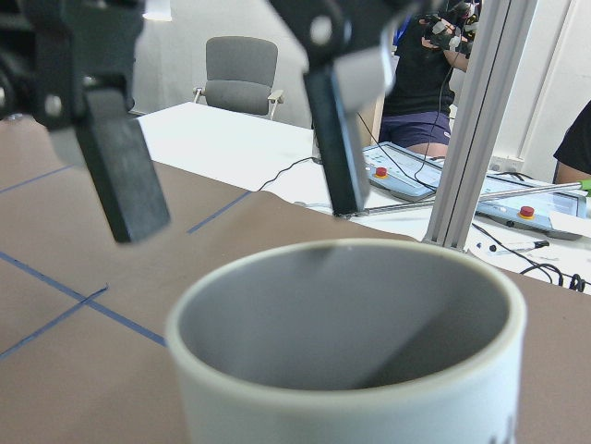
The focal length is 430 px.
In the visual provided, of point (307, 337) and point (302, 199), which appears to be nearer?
point (307, 337)

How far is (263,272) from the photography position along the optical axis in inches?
5.15

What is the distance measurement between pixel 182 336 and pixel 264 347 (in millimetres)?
36

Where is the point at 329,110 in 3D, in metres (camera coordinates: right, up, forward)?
(0.011, 0.039, 0.151)

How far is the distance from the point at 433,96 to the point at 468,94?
105.8cm

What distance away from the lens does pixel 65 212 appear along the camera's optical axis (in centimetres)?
77.9

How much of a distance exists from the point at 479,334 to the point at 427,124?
59.58 inches

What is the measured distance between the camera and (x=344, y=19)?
0.458ft

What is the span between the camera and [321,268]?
135 mm

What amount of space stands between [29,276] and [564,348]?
2.446ft

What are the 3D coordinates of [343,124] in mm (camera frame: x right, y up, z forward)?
(17, 34, 153)

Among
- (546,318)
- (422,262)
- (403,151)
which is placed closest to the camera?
(422,262)

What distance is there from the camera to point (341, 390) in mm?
145

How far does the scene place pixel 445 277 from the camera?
0.124 m

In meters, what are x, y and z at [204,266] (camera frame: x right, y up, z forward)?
(-0.143, -0.072, 0.662)

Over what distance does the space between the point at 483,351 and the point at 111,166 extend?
0.139m

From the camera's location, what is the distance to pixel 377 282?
134 millimetres

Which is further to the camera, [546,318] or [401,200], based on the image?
[401,200]

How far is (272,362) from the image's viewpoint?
0.453ft

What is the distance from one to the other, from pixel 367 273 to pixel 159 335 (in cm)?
46.4

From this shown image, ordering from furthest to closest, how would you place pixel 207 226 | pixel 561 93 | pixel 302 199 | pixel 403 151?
pixel 561 93 > pixel 403 151 > pixel 302 199 > pixel 207 226

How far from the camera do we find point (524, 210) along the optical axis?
98.5cm

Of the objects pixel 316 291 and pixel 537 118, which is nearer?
pixel 316 291
